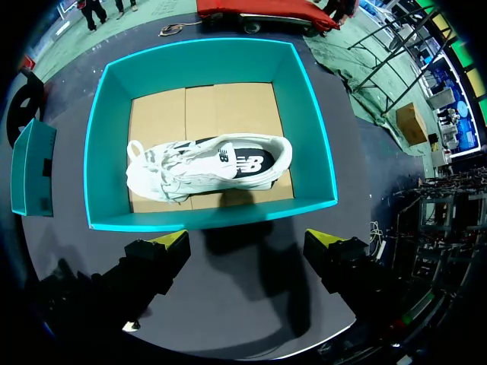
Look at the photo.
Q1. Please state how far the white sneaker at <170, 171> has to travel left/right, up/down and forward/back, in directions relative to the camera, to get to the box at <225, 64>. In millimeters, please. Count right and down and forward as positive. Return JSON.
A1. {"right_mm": 72, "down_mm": -220, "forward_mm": 48}

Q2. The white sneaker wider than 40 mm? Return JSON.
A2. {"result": true}

